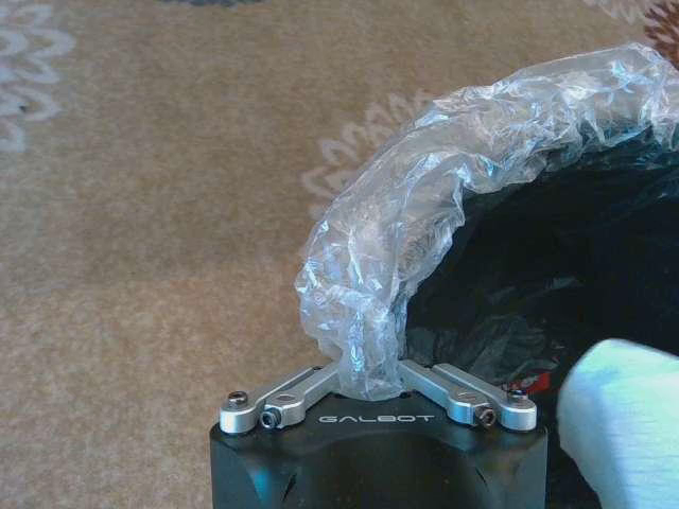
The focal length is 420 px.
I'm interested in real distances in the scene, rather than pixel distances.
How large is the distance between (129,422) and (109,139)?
326 millimetres

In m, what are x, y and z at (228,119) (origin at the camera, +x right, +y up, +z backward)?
(-0.147, 0.184, -0.543)

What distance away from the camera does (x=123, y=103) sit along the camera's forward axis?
517 millimetres

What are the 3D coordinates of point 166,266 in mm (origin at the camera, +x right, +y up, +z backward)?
(-197, -7, -468)

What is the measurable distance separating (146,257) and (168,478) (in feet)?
0.758

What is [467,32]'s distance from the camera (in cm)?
69.1

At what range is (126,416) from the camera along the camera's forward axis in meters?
0.415

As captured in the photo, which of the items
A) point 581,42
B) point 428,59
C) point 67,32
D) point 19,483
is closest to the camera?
point 19,483

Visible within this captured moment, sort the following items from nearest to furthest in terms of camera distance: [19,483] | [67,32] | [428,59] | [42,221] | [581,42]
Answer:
[19,483] → [42,221] → [67,32] → [428,59] → [581,42]

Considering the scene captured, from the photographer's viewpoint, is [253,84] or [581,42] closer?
[253,84]

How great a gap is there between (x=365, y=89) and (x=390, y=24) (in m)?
0.142

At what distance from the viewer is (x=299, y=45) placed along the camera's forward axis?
606mm

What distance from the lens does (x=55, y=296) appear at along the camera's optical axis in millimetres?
434

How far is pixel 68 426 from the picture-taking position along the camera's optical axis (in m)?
0.401

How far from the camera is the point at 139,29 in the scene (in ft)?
1.819

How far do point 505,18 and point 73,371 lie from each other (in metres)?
0.829

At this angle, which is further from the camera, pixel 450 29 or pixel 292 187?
pixel 450 29

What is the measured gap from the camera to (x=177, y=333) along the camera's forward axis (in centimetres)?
45.0

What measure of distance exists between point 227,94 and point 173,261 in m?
0.239

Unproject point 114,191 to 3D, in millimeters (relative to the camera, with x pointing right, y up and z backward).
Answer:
(-264, 80, -481)

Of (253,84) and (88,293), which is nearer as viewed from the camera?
(88,293)

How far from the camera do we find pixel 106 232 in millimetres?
465

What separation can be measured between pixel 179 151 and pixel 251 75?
0.500 feet
